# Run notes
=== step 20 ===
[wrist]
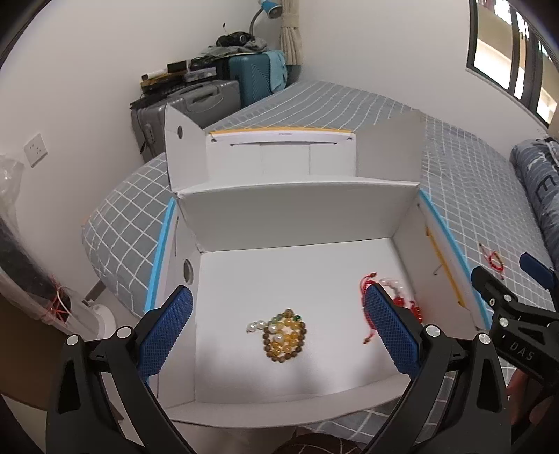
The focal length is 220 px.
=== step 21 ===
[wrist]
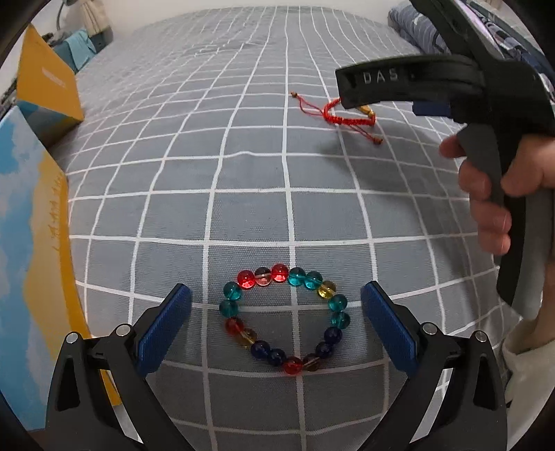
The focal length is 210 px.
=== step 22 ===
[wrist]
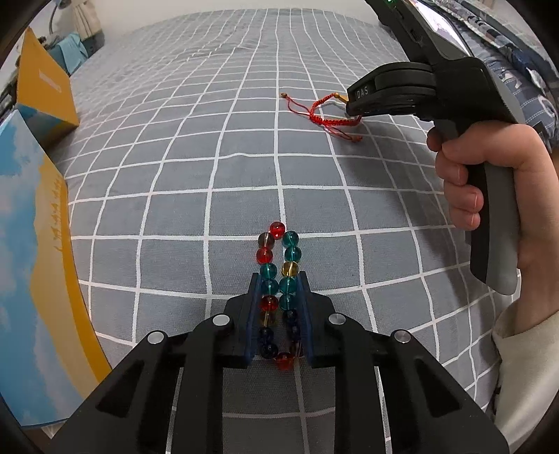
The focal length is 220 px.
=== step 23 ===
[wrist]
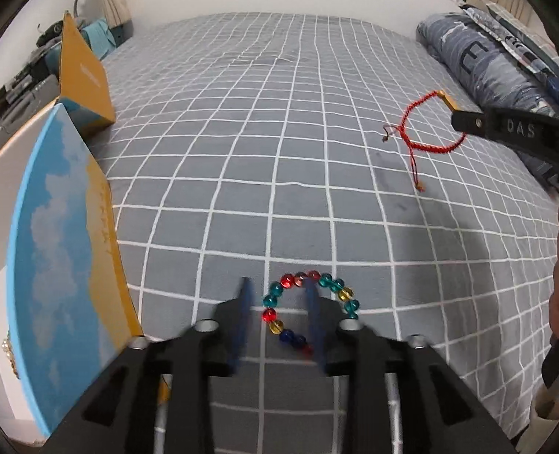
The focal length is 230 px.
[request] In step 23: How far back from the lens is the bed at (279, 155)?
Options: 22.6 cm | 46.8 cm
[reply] 22.6 cm
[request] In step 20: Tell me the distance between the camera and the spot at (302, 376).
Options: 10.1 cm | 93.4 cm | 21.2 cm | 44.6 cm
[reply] 21.2 cm
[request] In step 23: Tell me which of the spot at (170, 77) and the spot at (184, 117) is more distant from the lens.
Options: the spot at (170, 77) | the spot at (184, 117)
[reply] the spot at (170, 77)
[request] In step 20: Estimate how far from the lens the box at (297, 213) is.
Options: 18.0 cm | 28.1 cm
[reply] 28.1 cm
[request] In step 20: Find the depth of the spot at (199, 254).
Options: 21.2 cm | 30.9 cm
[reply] 30.9 cm
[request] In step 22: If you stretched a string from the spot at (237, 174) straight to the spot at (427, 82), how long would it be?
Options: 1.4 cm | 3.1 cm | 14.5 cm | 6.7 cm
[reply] 14.5 cm
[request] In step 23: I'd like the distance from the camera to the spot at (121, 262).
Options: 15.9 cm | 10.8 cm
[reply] 15.9 cm
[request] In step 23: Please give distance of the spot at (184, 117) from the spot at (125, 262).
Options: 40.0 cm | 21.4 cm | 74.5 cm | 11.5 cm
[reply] 21.4 cm
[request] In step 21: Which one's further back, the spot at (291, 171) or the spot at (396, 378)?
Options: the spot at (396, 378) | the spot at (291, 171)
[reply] the spot at (291, 171)
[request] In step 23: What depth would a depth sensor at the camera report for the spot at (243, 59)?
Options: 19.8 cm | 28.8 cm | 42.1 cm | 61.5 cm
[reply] 42.1 cm
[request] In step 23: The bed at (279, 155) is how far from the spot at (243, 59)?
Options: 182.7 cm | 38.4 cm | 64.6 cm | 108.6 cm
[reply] 38.4 cm
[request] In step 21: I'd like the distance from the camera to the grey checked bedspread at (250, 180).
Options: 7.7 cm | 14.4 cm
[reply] 14.4 cm
